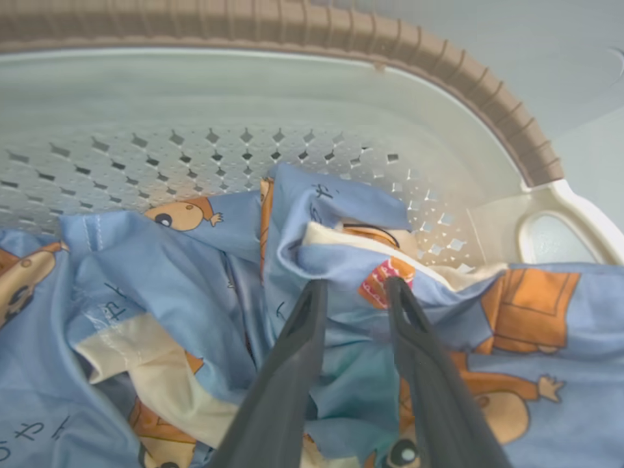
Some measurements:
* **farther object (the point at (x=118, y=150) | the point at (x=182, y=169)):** The point at (x=182, y=169).
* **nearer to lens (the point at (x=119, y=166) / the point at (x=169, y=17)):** The point at (x=169, y=17).
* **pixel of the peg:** Not visible.
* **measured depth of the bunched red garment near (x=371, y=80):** Not visible.
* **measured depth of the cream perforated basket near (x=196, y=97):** 98 millimetres.
